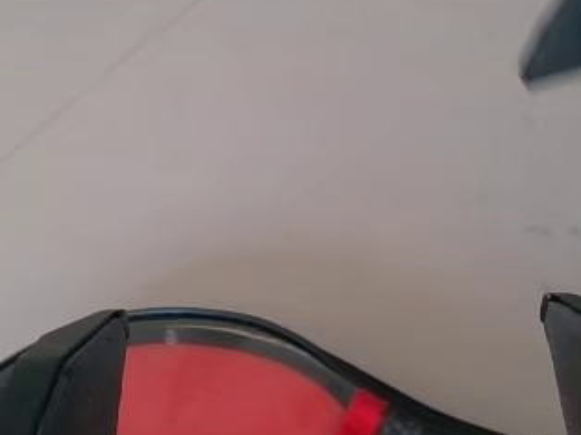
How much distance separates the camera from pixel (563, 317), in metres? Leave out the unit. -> 0.116
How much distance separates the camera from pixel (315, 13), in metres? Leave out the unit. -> 0.608
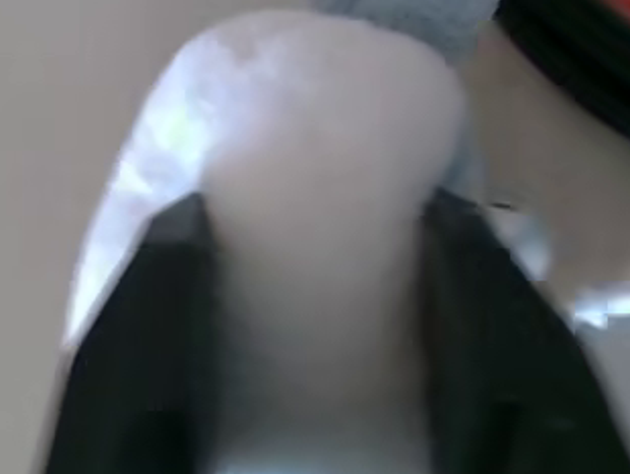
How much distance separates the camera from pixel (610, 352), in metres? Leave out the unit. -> 0.166
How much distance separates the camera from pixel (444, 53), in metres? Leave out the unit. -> 0.140
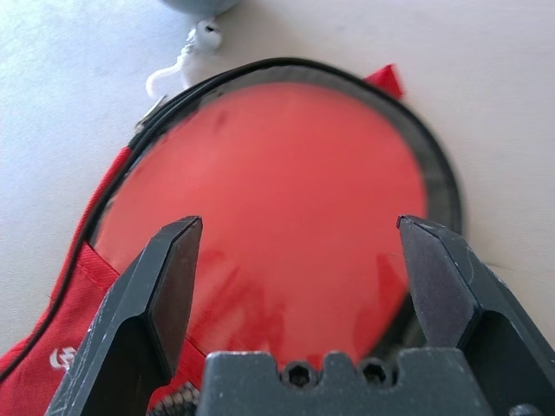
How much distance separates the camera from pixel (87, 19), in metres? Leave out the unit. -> 0.272
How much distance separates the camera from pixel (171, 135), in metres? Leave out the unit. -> 0.187
